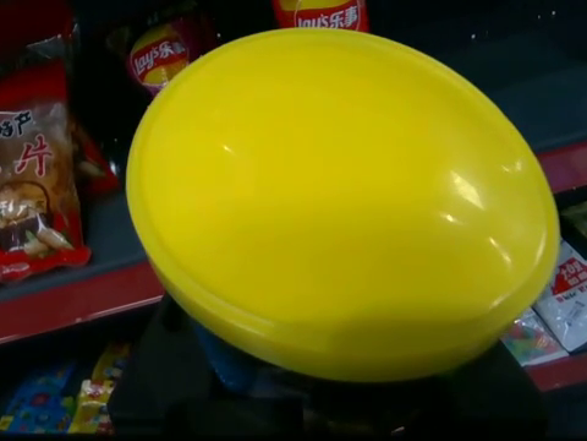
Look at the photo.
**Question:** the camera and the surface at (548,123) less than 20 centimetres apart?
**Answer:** No.

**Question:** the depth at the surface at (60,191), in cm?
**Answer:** About 42.0 centimetres from the camera.

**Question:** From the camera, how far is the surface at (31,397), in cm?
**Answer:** Approximately 79.2 centimetres.

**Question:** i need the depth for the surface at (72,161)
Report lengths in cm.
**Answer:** It's 46.4 centimetres away.

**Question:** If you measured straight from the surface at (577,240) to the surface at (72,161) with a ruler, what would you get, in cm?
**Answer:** Around 87.9 centimetres, point to point.

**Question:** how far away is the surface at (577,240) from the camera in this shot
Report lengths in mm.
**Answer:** It's roughly 784 millimetres from the lens.

